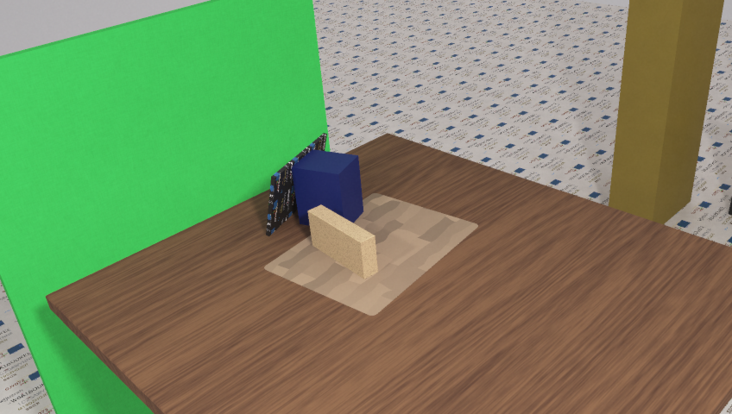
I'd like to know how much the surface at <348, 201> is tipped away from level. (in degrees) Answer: 90
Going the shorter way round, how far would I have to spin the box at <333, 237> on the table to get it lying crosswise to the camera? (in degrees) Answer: 51
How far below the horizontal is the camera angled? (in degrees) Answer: 29
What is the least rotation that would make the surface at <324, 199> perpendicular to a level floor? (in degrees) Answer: 0
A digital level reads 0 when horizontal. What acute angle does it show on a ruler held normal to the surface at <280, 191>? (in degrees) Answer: 15
